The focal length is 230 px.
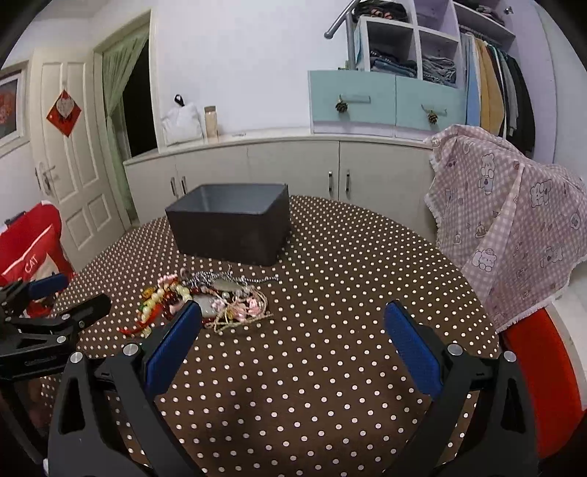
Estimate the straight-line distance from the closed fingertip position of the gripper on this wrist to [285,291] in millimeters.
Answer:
92

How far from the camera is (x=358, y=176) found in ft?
2.807

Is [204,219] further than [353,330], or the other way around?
[204,219]

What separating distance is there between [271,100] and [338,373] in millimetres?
1330

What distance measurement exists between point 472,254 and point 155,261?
0.729 m

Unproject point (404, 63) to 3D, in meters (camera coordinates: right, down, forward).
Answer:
(0.471, -0.741, 0.655)

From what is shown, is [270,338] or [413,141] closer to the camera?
[270,338]

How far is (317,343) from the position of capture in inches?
6.59

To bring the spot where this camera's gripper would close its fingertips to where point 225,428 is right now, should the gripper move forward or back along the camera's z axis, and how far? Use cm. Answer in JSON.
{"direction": "back", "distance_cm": 2.2}

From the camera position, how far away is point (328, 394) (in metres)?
0.129

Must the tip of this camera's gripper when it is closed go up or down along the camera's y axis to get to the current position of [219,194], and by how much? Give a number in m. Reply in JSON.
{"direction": "up", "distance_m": 0.095}

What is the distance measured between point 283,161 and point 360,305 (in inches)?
30.38

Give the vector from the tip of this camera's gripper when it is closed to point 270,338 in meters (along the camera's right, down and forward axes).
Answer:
(-0.019, 0.044, 0.045)

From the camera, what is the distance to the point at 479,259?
0.462m

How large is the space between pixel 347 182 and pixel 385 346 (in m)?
0.797

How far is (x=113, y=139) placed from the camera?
151.7 centimetres

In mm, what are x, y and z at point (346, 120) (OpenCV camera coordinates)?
(220, -492, 830)

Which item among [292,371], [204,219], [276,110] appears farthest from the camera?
[276,110]

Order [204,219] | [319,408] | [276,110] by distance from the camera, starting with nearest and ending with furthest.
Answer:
[319,408]
[204,219]
[276,110]

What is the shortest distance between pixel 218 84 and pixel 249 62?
23.1cm

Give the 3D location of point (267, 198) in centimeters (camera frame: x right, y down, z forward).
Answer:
(-2.9, -4.8, 26.0)

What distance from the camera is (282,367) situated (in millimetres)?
151

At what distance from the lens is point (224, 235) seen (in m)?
0.246

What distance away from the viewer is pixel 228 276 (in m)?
0.238

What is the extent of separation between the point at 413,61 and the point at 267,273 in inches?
40.92

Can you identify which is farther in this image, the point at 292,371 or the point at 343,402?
the point at 292,371

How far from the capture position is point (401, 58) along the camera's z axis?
0.650m
